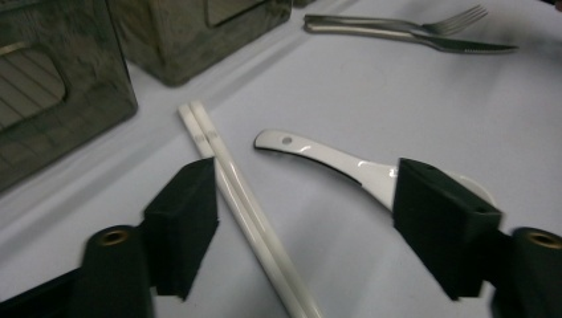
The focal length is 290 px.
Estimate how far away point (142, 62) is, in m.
0.199
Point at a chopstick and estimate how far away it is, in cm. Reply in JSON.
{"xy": [265, 245], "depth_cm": 14.5}
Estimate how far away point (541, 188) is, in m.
0.196
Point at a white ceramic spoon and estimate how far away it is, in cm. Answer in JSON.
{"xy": [375, 175], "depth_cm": 16.7}
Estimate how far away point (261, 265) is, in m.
0.139
